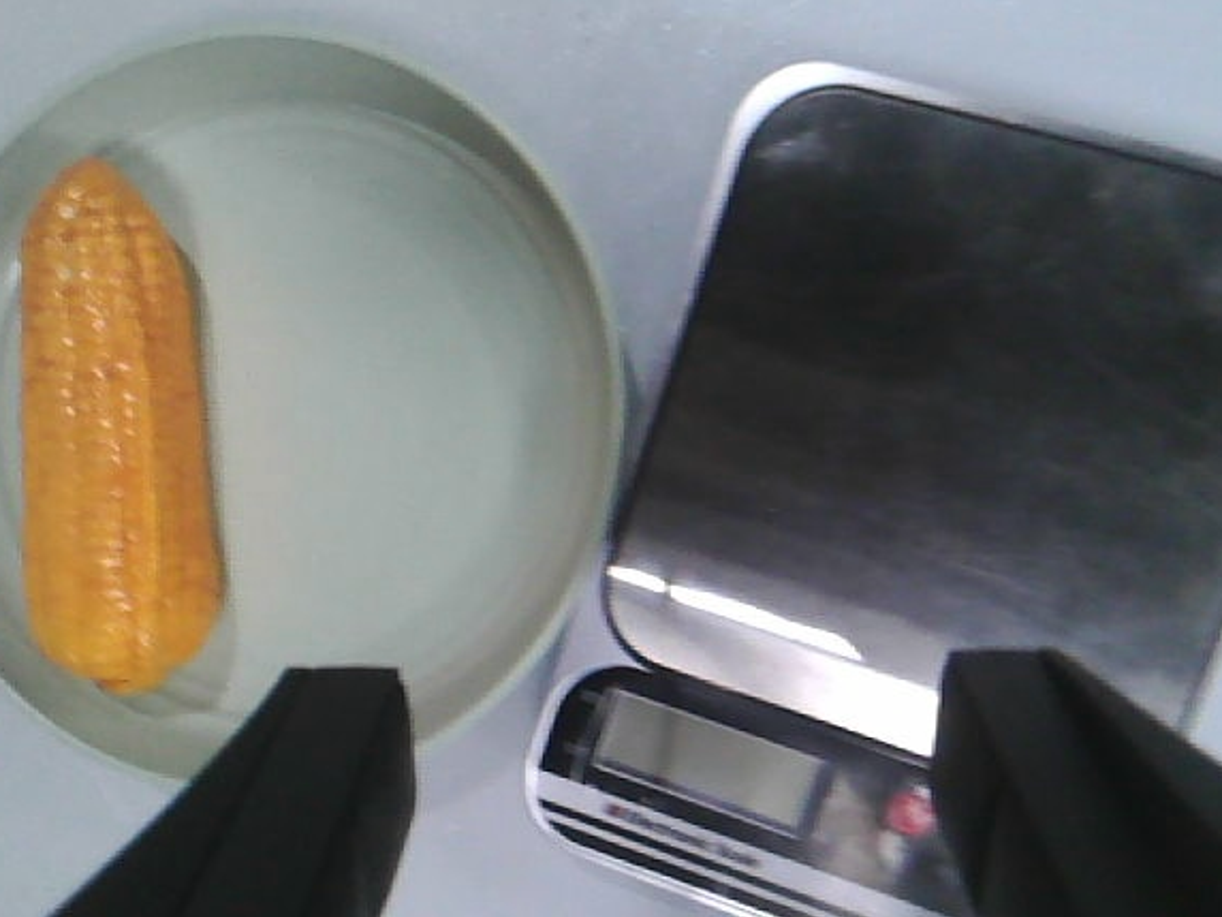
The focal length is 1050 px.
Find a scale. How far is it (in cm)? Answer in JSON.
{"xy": [998, 372], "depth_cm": 23.5}
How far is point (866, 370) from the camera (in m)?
0.239
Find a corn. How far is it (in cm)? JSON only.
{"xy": [120, 539], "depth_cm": 26.2}
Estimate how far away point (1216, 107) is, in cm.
26.1
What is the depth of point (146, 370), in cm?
26.7
